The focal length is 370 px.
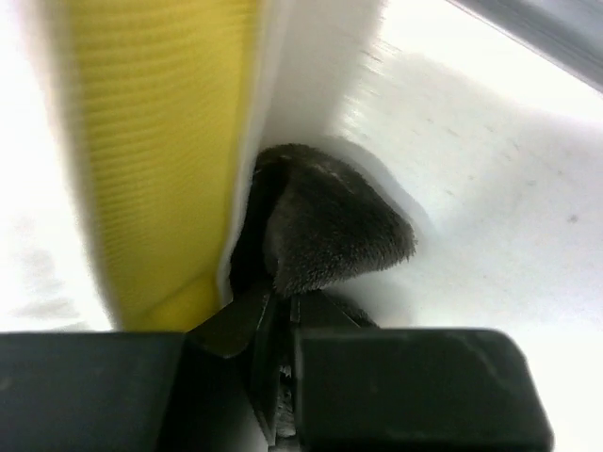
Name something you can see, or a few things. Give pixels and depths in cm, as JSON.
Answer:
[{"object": "dark fuzzy pillowcase", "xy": [334, 231], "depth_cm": 11.9}]

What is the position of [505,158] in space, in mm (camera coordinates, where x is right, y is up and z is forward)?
(50, 19, 90)

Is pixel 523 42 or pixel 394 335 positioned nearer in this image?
pixel 394 335

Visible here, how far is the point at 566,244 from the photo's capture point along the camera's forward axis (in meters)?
0.095

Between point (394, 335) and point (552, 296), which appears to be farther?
point (552, 296)

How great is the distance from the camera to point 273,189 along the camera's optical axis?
0.129m

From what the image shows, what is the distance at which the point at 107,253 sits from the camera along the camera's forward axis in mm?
119

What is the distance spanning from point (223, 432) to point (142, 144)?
77 mm

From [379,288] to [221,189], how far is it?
0.068m

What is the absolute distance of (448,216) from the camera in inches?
4.18

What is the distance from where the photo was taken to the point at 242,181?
0.424ft

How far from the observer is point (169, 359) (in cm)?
4.0

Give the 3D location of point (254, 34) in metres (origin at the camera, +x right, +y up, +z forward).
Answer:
(-0.013, 0.057, 0.105)

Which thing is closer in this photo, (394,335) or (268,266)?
(394,335)

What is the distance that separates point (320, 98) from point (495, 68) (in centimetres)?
4.4

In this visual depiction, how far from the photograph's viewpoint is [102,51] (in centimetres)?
8.7

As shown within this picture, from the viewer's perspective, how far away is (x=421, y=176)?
4.05 inches

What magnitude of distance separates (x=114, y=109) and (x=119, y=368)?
0.272 feet
